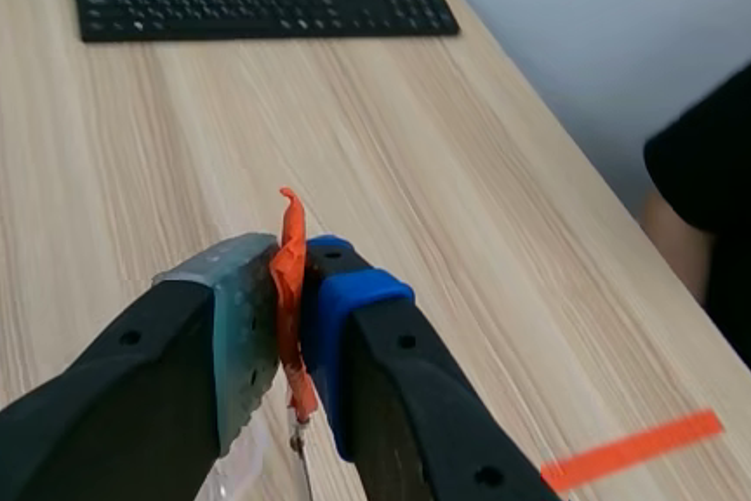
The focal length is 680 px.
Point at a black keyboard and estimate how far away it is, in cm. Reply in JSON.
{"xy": [127, 0], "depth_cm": 67.4}
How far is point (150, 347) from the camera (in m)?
0.085
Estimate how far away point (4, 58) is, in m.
0.609
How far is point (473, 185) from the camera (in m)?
0.637
